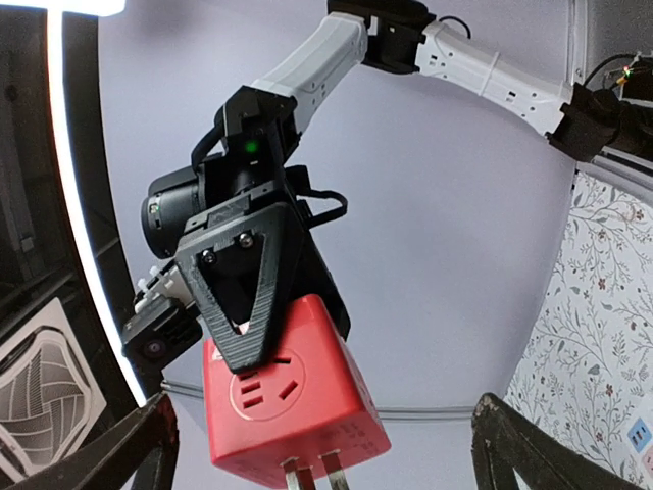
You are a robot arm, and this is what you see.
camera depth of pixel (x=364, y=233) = 66.1 cm
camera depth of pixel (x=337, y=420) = 10.3 cm
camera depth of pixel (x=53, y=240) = 185.0 cm
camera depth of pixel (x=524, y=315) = 69.4 cm
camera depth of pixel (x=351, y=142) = 59.4 cm
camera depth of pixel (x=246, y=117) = 26.8 cm
